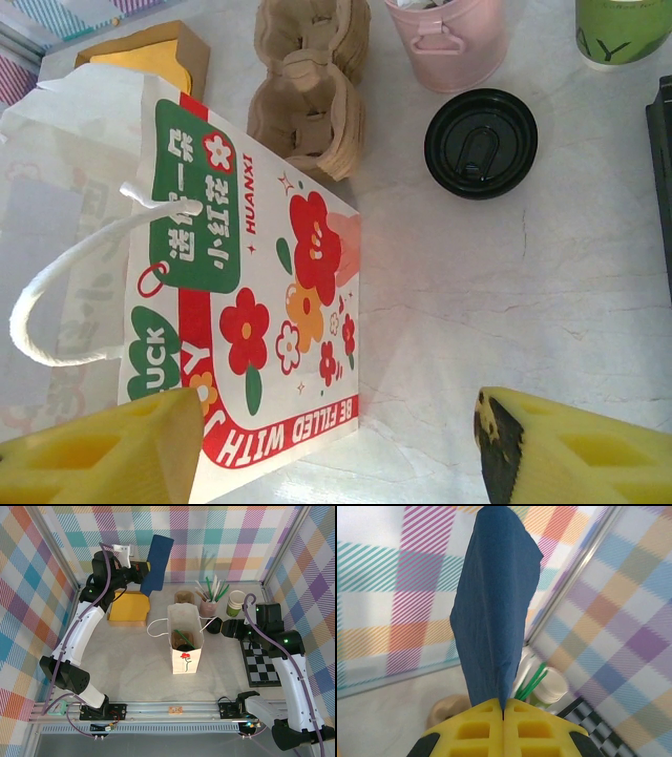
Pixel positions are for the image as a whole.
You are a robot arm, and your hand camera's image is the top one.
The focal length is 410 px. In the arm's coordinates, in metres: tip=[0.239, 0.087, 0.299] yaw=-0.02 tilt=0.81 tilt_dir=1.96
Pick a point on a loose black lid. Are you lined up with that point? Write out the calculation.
Loose black lid: at (481, 142)
Spot straight below the gripper: (470, 377)
Offset right in the picture ≈ 0.031 m
Offset up in the picture ≈ 0.198 m
Picture right, in the arm's axes = (cos(yaw), sin(yaw)) = (cos(-0.02), sin(-0.02)) = (1.000, -0.020)
Picture up, in the arm's axes = (-sin(yaw), cos(yaw)) = (0.020, 1.000)
Move = offset right * picture right + offset up * picture up = 0.031 * (1.000, -0.020) + 0.198 * (0.020, 1.000) = (0.035, 0.197) m
Target = tip + move = (0.239, 0.087) + (0.035, 0.197) = (0.274, 0.284) m
Length of the move = sqrt(0.035^2 + 0.197^2) = 0.200 m
Lined up (within 0.02 m)? 0.200 >= 0.02, so no
